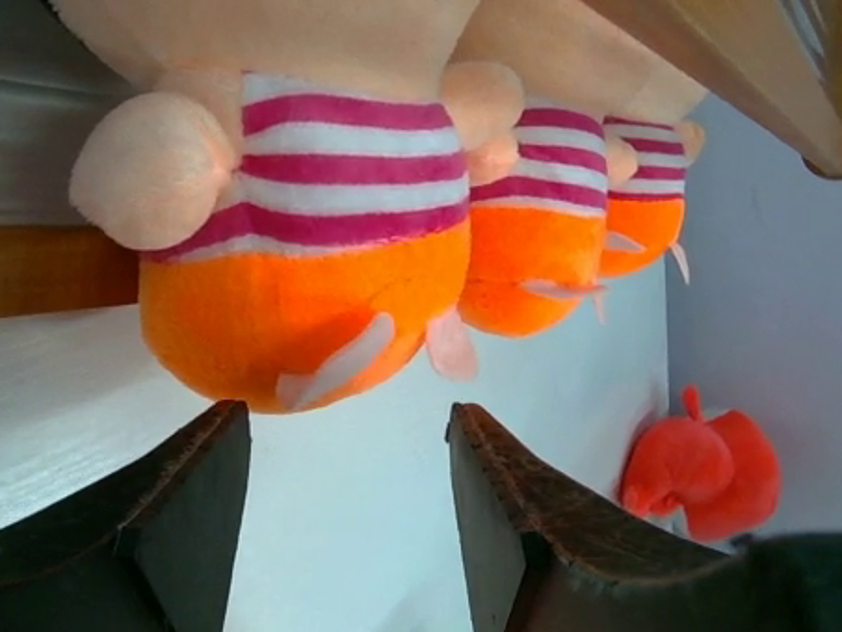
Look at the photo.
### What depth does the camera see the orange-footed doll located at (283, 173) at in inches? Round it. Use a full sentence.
The z-distance from the camera to the orange-footed doll located at (283, 173) is 6 in.

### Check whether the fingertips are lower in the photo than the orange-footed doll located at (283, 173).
Yes.

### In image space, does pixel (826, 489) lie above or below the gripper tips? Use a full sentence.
Pixel (826, 489) appears below the gripper tips in the image.

